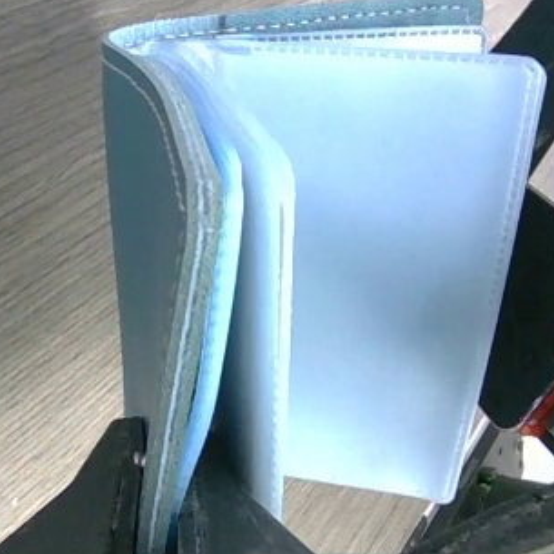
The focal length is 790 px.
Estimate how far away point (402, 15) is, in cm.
13.8
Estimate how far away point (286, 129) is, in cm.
13.1
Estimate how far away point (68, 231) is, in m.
0.227
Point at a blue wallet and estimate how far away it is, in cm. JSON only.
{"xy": [320, 128], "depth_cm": 13.0}
